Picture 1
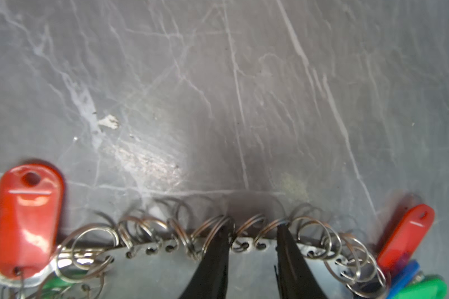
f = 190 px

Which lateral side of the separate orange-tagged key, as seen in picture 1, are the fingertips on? left
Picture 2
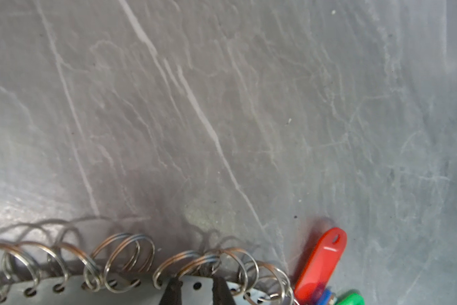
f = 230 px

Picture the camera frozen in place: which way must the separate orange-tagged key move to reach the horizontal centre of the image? left
